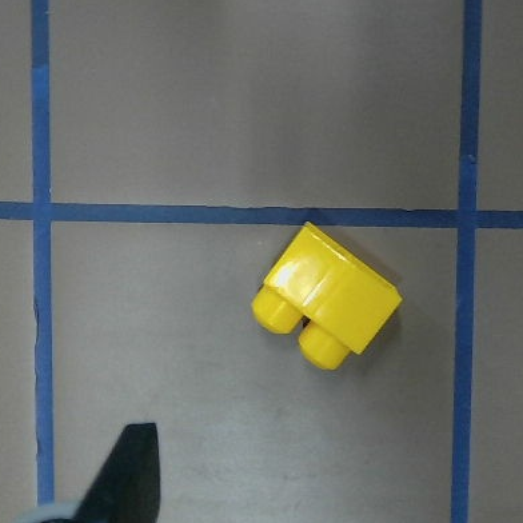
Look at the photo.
the yellow brick at pixel (x=327, y=299) how wide
1) 2.5 inches
2) 1.6 inches
1
distance from camera to the yellow brick at pixel (x=327, y=299)?
1) 12.5 inches
2) 22.5 inches
3) 7.0 inches
1
